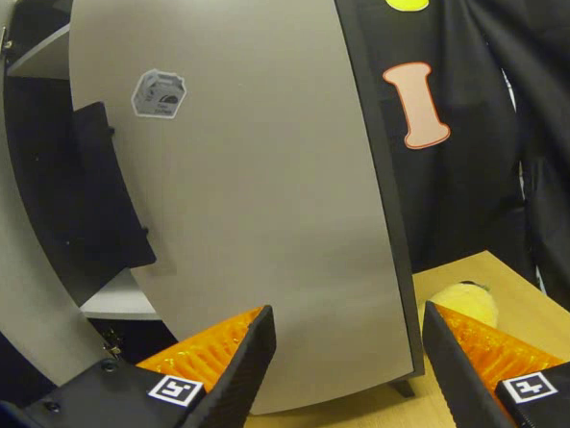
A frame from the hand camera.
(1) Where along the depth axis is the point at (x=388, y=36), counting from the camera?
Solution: 78.5 cm.
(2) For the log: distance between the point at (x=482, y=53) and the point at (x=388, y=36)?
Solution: 33.5 cm.
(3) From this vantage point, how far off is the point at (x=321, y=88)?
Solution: 22.2 cm.
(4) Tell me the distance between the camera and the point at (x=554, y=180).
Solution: 68.1 cm.
